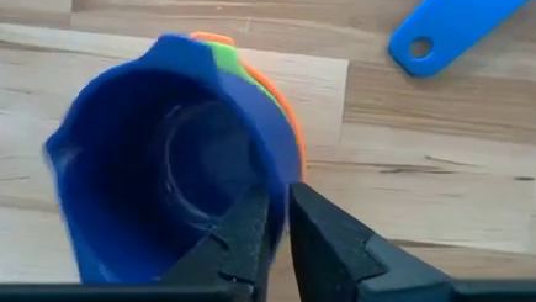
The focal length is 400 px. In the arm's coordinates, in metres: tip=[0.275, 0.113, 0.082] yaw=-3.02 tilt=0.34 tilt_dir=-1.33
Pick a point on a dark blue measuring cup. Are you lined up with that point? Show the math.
Dark blue measuring cup: pixel (171, 139)
Where the gripper would land: (272, 162)
Gap right in the picture ≈ -0.043 m
Gap up in the picture ≈ 0.013 m
Picture right, in the arm's axes = (cos(yaw), sin(yaw)) = (cos(-3.02), sin(-3.02)) = (-0.993, -0.121)
Picture up, in the arm's axes = (-sin(yaw), cos(yaw)) = (0.121, -0.993)
Move = gap right × picture right + gap up × picture up = -0.043 × (-0.993, -0.121) + 0.013 × (0.121, -0.993) = (0.044, -0.008) m
New position = tip + move = (0.275, 0.113) + (0.044, -0.008) = (0.319, 0.105) m
Length of the move = √(0.044² + (-0.008)²) = 0.045 m
Lined up (within 0.02 m)? 0.045 ≥ 0.02, so no
